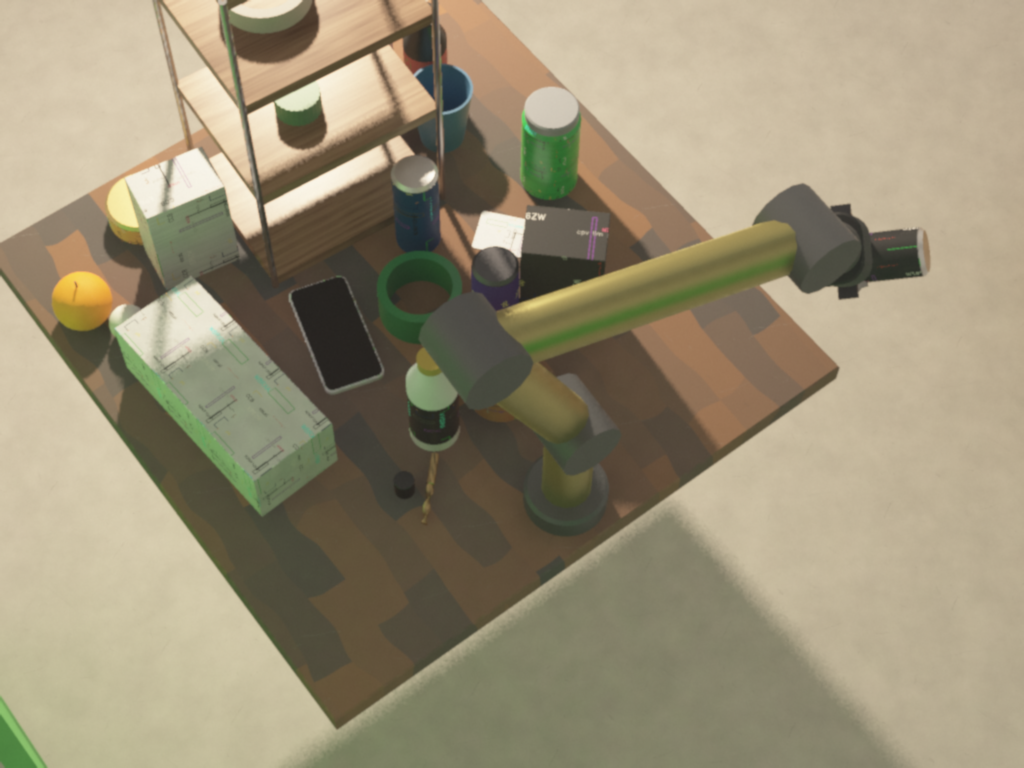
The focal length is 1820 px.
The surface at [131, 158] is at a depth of 10.7 feet.
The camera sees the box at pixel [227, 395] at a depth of 6.4 feet.
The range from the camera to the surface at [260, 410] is 6.4 feet.
